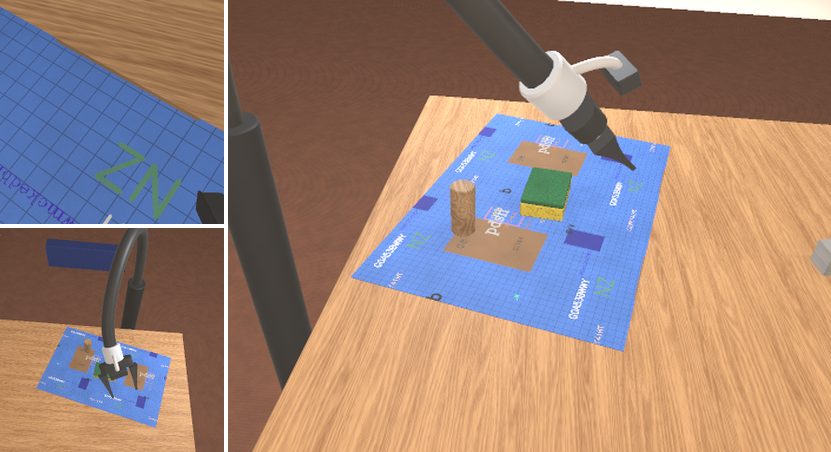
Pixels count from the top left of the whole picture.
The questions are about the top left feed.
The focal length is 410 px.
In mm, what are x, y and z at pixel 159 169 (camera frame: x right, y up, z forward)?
(19, -24, 170)

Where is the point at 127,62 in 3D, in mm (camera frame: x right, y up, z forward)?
(7, 23, 194)

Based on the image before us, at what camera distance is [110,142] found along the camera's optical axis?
0.176 metres

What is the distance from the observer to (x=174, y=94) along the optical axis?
0.608 ft

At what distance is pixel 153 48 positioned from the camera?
197 mm

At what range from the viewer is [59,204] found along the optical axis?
16.6cm

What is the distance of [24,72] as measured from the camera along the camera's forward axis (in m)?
0.194

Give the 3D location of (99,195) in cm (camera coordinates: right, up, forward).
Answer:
(-0.5, -3.4, 16.7)

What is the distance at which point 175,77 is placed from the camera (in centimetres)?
18.9

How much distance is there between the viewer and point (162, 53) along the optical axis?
7.68 inches

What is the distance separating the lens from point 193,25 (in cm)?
20.1

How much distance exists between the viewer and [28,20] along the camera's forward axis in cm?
20.9
